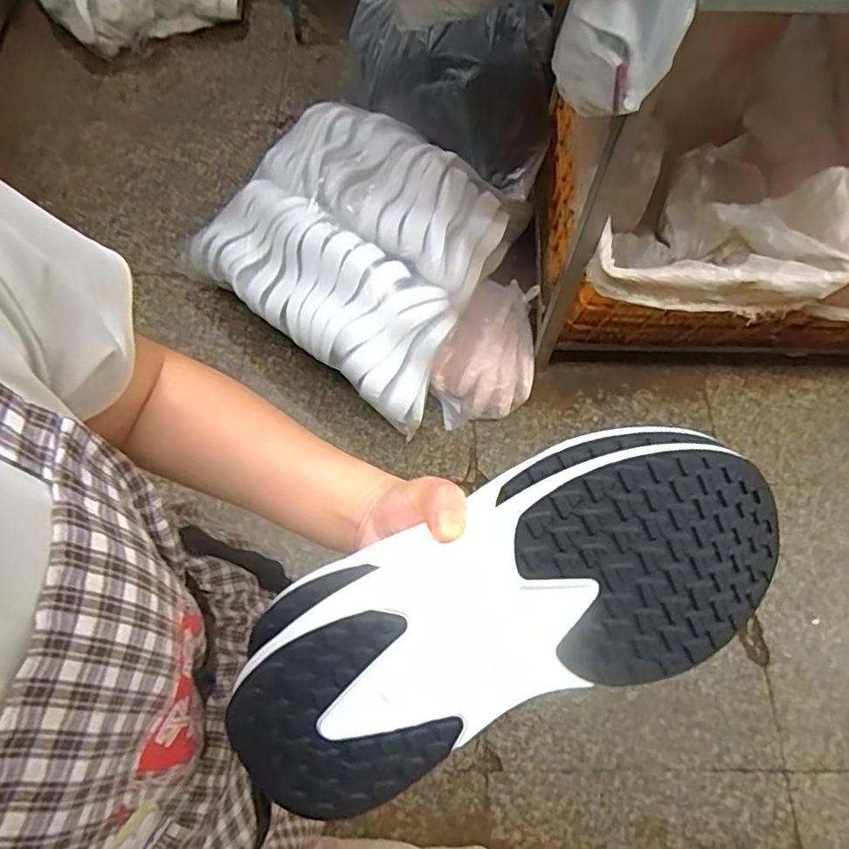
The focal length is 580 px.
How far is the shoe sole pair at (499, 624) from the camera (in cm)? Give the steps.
Edges: (227, 736), (774, 496)
True size ≈ 29.5 cm
Size in the image = √((774 − 227)² + (736 − 496)²) = 597 px
Distance = focal length × true size / size in the image = 580 × 29.5 / 597 = 28.7 cm
